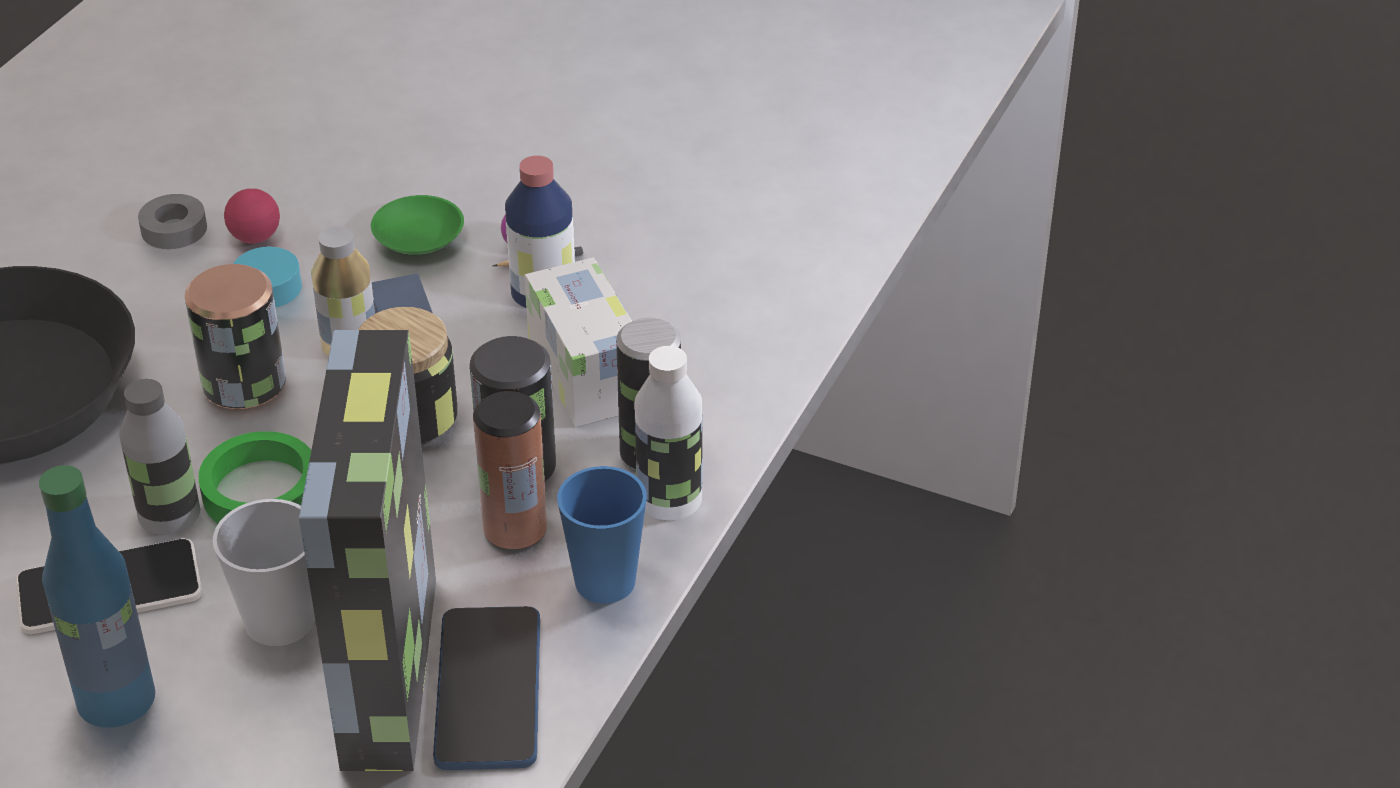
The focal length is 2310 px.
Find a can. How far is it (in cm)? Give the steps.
Pixel: (236, 336)
Edges: (223, 265), (250, 407)
Span in the image = sqrt((250 - 223)**2 + (407 - 265)**2) = 145 px
True span ~ 12.5 cm
Distance from the camera = focal length * true span / span in the image = 2310 * 12.5 / 145 = 199.1 cm
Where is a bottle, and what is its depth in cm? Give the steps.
Pixel: (537, 224)
Edges: (507, 232), (572, 228)
Span in the image = sqrt((572 - 507)**2 + (232 - 228)**2) = 65 px
True span ~ 5.8 cm
Distance from the camera = focal length * true span / span in the image = 2310 * 5.8 / 65 = 206.1 cm
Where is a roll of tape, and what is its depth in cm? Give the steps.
Pixel: (172, 231)
Edges: (140, 228), (204, 215)
Span in the image = sqrt((204 - 140)**2 + (228 - 215)**2) = 65 px
True span ~ 6.1 cm
Distance from the camera = focal length * true span / span in the image = 2310 * 6.1 / 65 = 216.8 cm
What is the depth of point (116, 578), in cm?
167.1
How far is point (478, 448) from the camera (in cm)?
182.9
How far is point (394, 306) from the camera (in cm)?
208.8
